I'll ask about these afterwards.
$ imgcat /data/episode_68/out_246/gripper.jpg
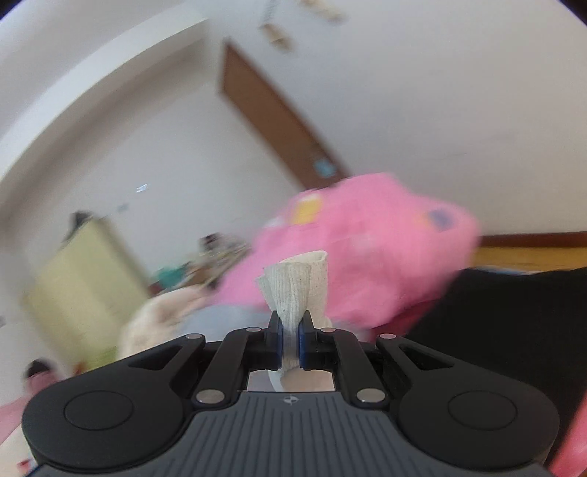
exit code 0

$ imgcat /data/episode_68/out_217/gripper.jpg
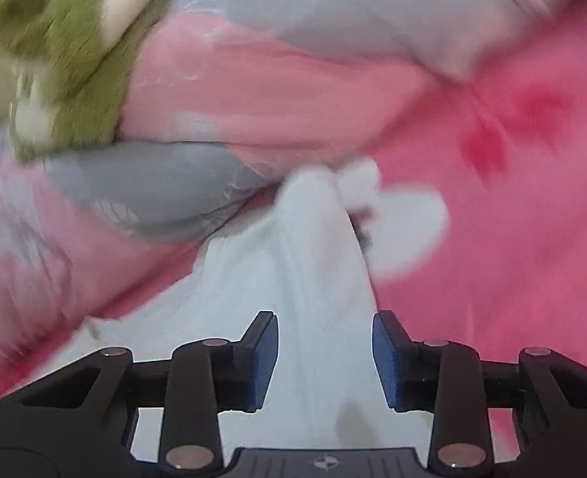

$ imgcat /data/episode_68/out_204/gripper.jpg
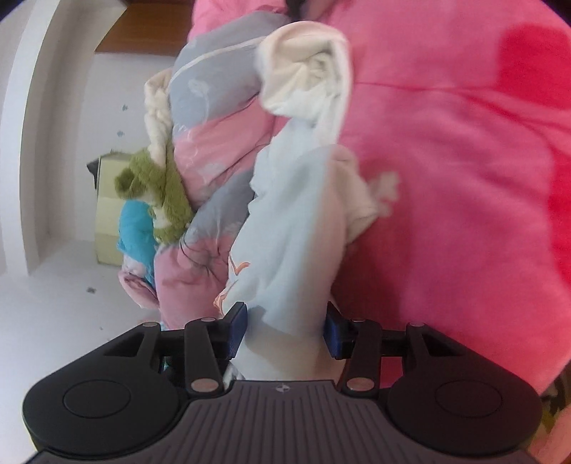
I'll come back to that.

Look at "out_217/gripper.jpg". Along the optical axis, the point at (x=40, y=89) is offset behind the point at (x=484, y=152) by 80 millimeters.
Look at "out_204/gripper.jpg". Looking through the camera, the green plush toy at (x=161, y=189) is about 559 millimeters away.
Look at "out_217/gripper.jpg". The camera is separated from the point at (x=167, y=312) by 400 millimeters.
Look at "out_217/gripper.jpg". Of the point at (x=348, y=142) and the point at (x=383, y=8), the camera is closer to the point at (x=383, y=8).
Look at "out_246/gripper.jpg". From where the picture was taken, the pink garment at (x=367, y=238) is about 436 millimeters away.
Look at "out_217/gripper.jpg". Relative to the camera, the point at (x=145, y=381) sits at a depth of 89 millimeters.
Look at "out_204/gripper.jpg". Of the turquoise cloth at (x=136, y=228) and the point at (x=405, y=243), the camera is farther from the turquoise cloth at (x=136, y=228).
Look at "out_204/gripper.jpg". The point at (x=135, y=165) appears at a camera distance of 537 millimeters.
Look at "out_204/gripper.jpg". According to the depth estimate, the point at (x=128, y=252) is 768 millimeters from the camera.
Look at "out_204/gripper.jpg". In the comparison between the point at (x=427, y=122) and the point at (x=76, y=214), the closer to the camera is the point at (x=427, y=122).
